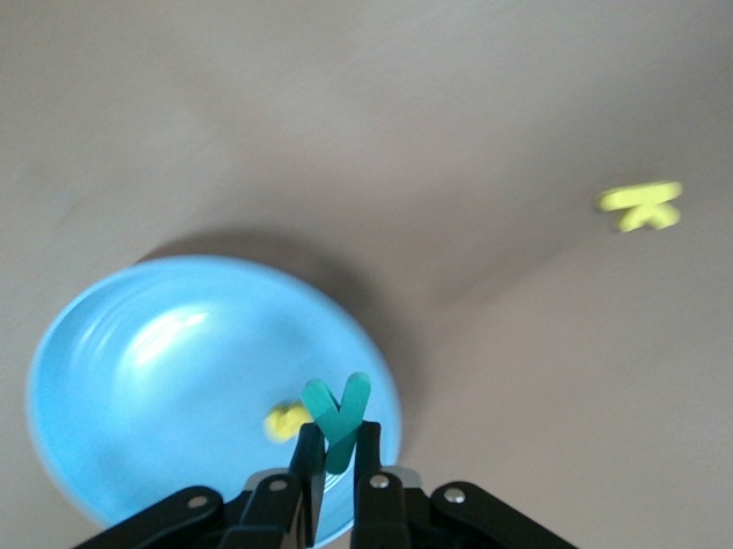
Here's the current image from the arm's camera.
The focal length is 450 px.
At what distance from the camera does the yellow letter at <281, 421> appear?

254 mm

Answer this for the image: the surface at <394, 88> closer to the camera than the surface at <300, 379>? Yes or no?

yes

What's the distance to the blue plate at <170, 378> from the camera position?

251 mm

